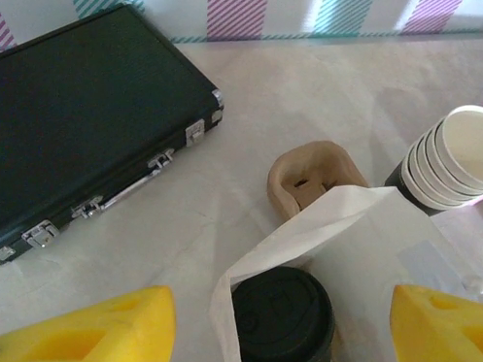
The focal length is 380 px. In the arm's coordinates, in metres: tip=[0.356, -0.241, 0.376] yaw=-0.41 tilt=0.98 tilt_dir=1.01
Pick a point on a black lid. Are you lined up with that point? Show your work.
Black lid: at (283, 311)
Spot straight below the gripper: (235, 337)
Error right in the image ≈ 0.048 m
Error up in the image ≈ 0.027 m
Image right, in the arm's axes = (cos(yaw), sin(yaw)) = (cos(-0.41), sin(-0.41)) = (0.917, -0.399)
Image up, in the arm's axes = (-sin(yaw), cos(yaw)) = (0.399, 0.917)
Move = error right * image right + error up * image up = 0.048 * (0.917, -0.399) + 0.027 * (0.399, 0.917) = (0.055, 0.006) m
Goal = tip + move = (0.356, -0.241) + (0.055, 0.006) = (0.411, -0.235) m
Distance to move = sqrt(0.055^2 + 0.006^2) = 0.055 m
Lined up (within 0.02 m)? 0.055 >= 0.02, so no
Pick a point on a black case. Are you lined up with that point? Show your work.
Black case: at (85, 110)
Spot straight below the gripper: (235, 337)
Error right in the image ≈ -0.156 m
Error up in the image ≈ 0.242 m
Image right, in the arm's axes = (cos(yaw), sin(yaw)) = (cos(-0.41), sin(-0.41)) = (0.917, -0.399)
Image up, in the arm's axes = (-sin(yaw), cos(yaw)) = (0.399, 0.917)
Move = error right * image right + error up * image up = -0.156 * (0.917, -0.399) + 0.242 * (0.399, 0.917) = (-0.046, 0.284) m
Goal = tip + move = (0.356, -0.241) + (-0.046, 0.284) = (0.310, 0.043) m
Distance to move = sqrt((-0.046)^2 + 0.284^2) = 0.288 m
Lined up (within 0.02 m)? 0.288 >= 0.02, so no
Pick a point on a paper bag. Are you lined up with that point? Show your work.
Paper bag: at (363, 241)
Spot straight below the gripper: (235, 337)
Error right in the image ≈ 0.101 m
Error up in the image ≈ 0.072 m
Image right, in the arm's axes = (cos(yaw), sin(yaw)) = (cos(-0.41), sin(-0.41)) = (0.917, -0.399)
Image up, in the arm's axes = (-sin(yaw), cos(yaw)) = (0.399, 0.917)
Move = error right * image right + error up * image up = 0.101 * (0.917, -0.399) + 0.072 * (0.399, 0.917) = (0.121, 0.026) m
Goal = tip + move = (0.356, -0.241) + (0.121, 0.026) = (0.477, -0.215) m
Distance to move = sqrt(0.121^2 + 0.026^2) = 0.124 m
Lined up (within 0.02 m)? 0.124 >= 0.02, so no
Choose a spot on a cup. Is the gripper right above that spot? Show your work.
Cup: at (477, 146)
Spot straight below the gripper: (235, 337)
Error right in the image ≈ 0.253 m
Error up in the image ≈ 0.190 m
Image right, in the arm's axes = (cos(yaw), sin(yaw)) = (cos(-0.41), sin(-0.41)) = (0.917, -0.399)
Image up, in the arm's axes = (-sin(yaw), cos(yaw)) = (0.399, 0.917)
Move = error right * image right + error up * image up = 0.253 * (0.917, -0.399) + 0.190 * (0.399, 0.917) = (0.308, 0.073) m
Goal = tip + move = (0.356, -0.241) + (0.308, 0.073) = (0.664, -0.168) m
Distance to move = sqrt(0.308^2 + 0.073^2) = 0.317 m
Lined up (within 0.02 m)? 0.317 >= 0.02, so no
